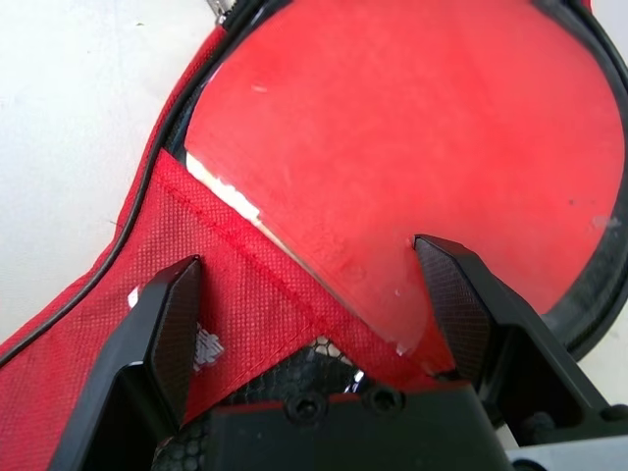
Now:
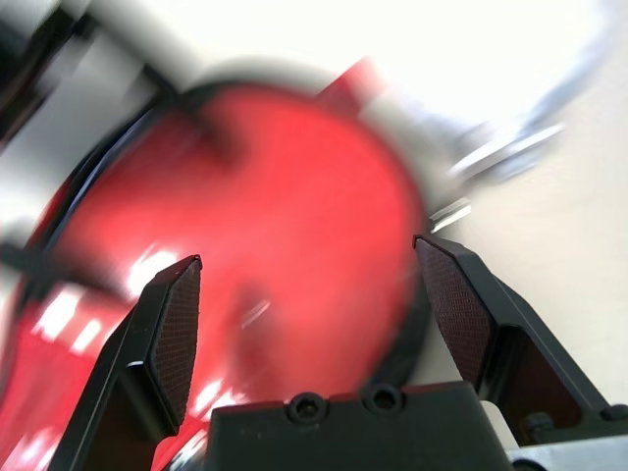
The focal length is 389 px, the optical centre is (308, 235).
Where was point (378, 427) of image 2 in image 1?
on the gripper
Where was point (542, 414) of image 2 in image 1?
on the gripper
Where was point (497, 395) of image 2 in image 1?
on the gripper
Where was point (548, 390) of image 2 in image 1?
on the gripper
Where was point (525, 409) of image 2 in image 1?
on the gripper
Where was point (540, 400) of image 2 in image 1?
on the gripper
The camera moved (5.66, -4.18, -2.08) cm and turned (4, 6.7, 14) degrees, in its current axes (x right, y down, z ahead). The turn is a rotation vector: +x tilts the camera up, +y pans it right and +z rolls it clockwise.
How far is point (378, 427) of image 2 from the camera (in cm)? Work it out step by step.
Match in image 1: it moves with the camera, so can't triangulate
Depth ≈ 5.9 cm
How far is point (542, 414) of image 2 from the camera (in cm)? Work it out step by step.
Match in image 1: it moves with the camera, so can't triangulate
Depth ≈ 7.2 cm
